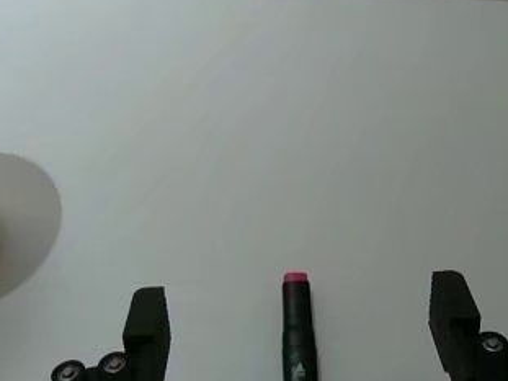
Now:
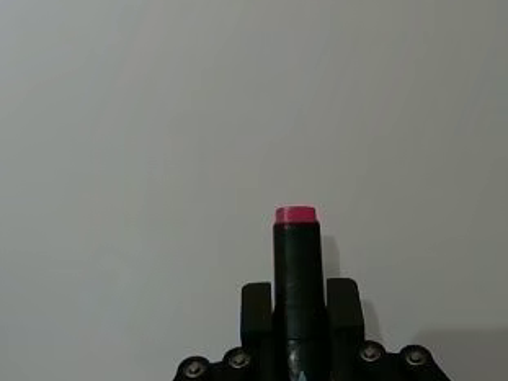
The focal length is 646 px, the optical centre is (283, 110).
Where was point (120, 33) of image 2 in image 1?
[192, 116]
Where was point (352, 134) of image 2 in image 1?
[348, 194]
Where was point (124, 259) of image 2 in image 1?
[192, 263]
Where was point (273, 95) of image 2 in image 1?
[296, 165]
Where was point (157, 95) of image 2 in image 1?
[217, 159]
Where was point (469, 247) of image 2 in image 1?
[423, 272]
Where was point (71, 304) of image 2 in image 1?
hidden
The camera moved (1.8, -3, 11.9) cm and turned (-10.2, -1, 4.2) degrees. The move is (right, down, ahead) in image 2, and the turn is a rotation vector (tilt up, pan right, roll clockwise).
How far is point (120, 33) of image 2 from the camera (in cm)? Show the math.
Same point in image 1: (192, 116)
Lens distortion: small
Corrected for the turn = (192, 116) rotated by (10.2, 1, -4.2) degrees = (199, 7)
Parallax in x = 199 - 120 = 79 px
Pixels from centre = 199 - 283 = -84 px
Depth = (focal length · move right - pixels from centre · move ahead) / parallax = (646 · 1.8 - (-84) · 11.9) / 79 = (1162.8 - (-999.6)) / 79 = 2162.4 / 79 = 27.4 cm
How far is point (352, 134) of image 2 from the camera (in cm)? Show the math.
Same point in image 1: (348, 194)
Lens distortion: small
Corrected for the turn = (348, 194) rotated by (10.2, 1, -4.2) degrees = (361, 73)
Parallax in y = 73 - 134 = -61 px
Pixels from centre = 73 - 110 = -37 px
Depth = (focal length · move down - pixels from centre · move ahead) / parallax = (646 · (-3) - (-37) · 11.9) / (-61) = (-1938 - (-440.3)) / (-61) = -1497.7 / (-61) = 24.6 cm
